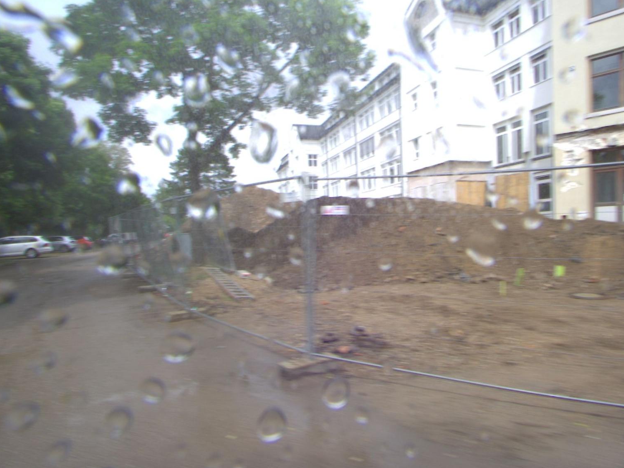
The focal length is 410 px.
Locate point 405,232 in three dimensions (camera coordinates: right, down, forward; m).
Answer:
(2.67, -0.04, 11.41)

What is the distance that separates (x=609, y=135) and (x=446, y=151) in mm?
13665

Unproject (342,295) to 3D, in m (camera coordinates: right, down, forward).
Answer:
(0.66, 1.24, 8.49)

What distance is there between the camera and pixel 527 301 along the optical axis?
7437 mm

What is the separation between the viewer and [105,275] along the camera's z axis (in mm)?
13597

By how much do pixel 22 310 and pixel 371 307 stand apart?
669cm

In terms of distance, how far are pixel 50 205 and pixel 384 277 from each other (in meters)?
36.6

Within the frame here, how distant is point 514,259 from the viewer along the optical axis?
10690mm

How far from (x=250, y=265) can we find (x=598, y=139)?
16846mm

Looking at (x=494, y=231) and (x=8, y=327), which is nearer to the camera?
(x=8, y=327)

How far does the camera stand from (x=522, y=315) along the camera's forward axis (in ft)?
20.6

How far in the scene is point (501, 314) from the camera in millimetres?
6460

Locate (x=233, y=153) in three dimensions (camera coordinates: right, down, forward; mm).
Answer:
(-3117, -3104, 16550)

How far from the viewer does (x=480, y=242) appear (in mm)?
11106

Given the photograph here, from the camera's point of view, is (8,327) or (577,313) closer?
(577,313)

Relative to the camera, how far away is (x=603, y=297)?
23.8 ft

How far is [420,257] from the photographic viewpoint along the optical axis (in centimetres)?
1046

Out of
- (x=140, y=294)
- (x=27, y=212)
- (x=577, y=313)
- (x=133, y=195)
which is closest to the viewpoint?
(x=577, y=313)

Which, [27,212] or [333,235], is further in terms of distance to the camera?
[27,212]

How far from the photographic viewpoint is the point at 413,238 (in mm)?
11157

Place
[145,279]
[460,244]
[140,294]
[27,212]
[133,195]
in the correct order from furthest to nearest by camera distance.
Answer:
[133,195]
[27,212]
[145,279]
[460,244]
[140,294]

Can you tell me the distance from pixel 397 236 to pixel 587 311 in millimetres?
5461

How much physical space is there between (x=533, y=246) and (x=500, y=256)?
1.02 m
